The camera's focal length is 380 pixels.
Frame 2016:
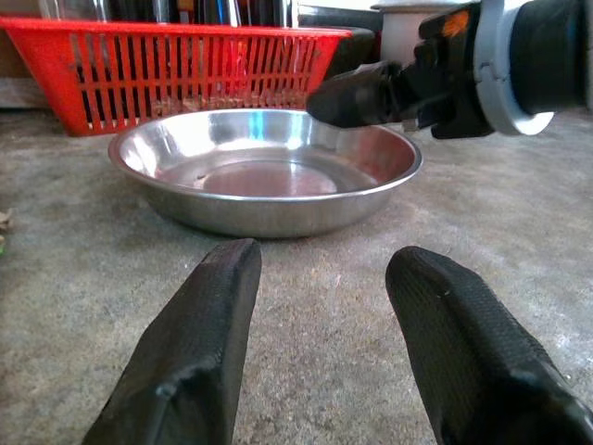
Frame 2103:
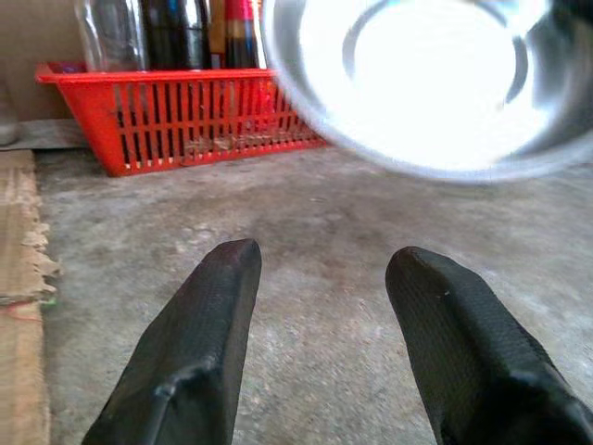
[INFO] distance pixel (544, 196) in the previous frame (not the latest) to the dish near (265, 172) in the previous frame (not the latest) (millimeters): 186
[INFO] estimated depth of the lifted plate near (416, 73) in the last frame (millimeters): 186
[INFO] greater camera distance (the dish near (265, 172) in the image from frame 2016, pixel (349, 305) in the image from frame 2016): dish near (265, 172) in the image from frame 2016
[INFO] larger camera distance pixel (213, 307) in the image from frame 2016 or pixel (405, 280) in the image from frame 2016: pixel (405, 280) in the image from frame 2016
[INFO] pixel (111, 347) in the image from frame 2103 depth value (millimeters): 140
